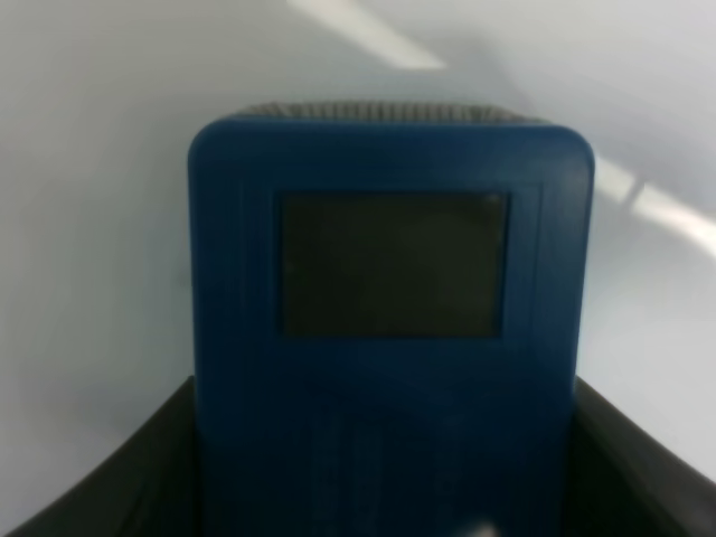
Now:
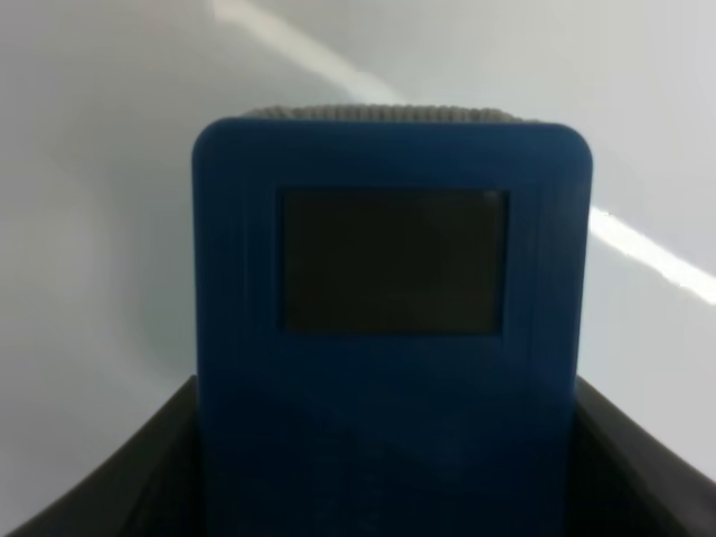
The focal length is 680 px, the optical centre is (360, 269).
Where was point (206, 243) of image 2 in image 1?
moved
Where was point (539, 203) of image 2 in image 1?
moved
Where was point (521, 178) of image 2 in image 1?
moved
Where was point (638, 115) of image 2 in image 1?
out of view
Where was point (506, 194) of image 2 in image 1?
moved
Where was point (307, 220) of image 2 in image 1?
moved
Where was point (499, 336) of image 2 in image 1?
moved
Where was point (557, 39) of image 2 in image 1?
out of view
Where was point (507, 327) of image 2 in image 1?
moved
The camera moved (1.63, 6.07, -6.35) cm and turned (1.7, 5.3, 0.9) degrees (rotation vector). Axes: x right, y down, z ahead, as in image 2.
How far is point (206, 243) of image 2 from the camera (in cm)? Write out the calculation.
Match in image 1: it moved, so can't triangulate
Estimated depth ≈ 10.2 cm
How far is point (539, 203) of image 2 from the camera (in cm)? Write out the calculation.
Match in image 1: it moved, so can't triangulate
Estimated depth ≈ 10.4 cm
